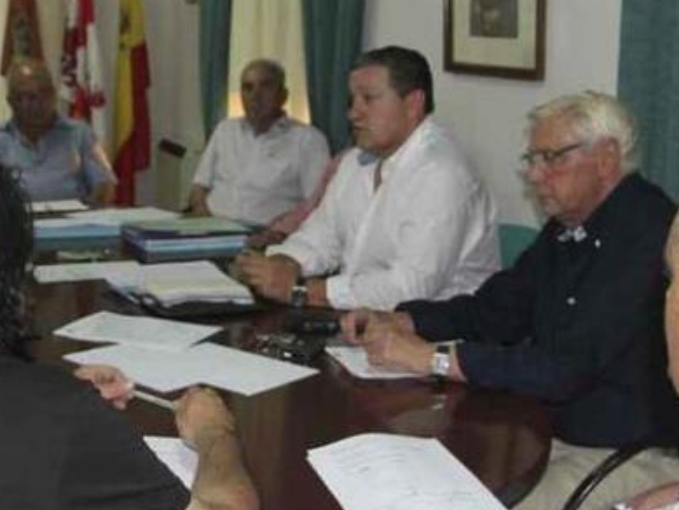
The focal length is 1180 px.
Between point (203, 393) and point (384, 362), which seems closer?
point (203, 393)

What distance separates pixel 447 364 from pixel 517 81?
5.66 feet

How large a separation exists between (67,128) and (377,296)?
236 centimetres

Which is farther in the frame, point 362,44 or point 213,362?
point 362,44

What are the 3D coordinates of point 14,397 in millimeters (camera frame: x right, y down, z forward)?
(-339, 150, 1209)

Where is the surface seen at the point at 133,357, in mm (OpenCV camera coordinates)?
(-382, 190, 2170)

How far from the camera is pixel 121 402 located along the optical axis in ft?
5.99

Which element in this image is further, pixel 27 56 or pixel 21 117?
pixel 27 56

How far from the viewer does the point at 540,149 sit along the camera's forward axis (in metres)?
2.47

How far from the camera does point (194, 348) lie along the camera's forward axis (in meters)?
2.25

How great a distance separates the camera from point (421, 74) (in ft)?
10.7

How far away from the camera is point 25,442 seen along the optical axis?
118 cm

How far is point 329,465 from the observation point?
1.68 metres

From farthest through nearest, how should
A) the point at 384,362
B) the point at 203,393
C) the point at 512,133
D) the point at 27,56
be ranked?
the point at 27,56
the point at 512,133
the point at 384,362
the point at 203,393

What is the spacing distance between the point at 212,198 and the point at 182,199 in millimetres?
978

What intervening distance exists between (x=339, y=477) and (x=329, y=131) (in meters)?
3.10

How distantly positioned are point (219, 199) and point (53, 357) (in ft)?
9.22

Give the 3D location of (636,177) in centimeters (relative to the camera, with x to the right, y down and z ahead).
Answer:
(58, -15, 242)

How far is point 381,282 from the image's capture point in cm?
290

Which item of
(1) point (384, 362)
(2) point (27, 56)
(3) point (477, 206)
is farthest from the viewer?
(2) point (27, 56)

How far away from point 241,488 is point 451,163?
177 centimetres

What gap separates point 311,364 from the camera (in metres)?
2.18

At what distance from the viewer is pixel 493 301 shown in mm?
2642
